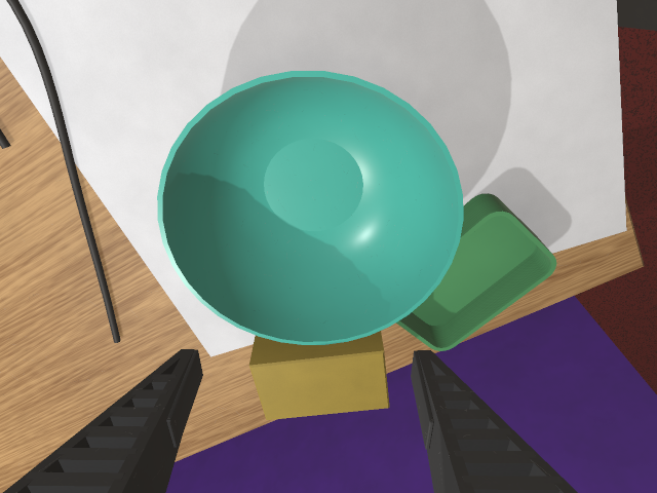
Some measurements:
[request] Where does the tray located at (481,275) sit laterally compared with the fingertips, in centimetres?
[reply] Right: 13.5 centimetres
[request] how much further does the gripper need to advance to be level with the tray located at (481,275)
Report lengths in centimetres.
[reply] About 19.3 centimetres
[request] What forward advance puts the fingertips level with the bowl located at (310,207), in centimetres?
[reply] About 18.8 centimetres
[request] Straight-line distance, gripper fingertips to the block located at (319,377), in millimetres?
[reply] About 165 millimetres
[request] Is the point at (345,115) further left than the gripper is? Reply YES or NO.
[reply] NO
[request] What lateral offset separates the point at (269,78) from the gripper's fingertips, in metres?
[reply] Left: 0.023 metres
